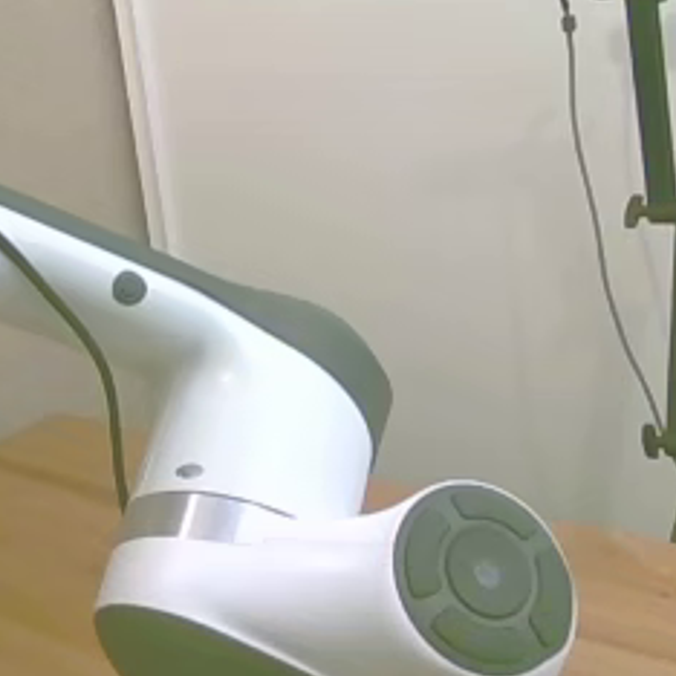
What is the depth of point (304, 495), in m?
0.44
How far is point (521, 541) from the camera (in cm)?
40.1
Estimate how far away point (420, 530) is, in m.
0.39
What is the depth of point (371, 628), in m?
0.39
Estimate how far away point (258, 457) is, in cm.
44.1
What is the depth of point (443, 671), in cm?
38.2
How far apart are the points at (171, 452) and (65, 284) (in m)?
0.08
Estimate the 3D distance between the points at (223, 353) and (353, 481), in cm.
7.4
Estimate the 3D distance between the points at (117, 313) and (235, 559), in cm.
10.9
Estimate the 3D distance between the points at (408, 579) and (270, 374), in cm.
11.0
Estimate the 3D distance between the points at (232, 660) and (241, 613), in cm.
1.7
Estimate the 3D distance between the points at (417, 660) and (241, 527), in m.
0.08
